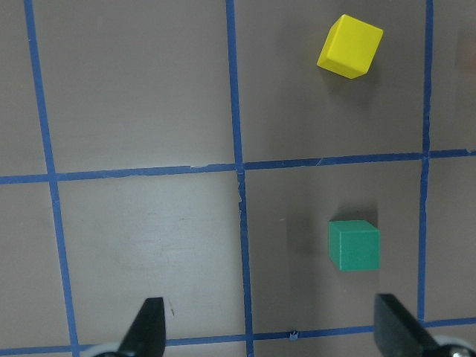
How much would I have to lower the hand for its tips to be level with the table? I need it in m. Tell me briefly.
I'd estimate 0.293 m.
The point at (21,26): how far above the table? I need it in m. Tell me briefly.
It's 0.000 m up.
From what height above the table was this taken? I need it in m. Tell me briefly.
The camera is at 0.442 m.
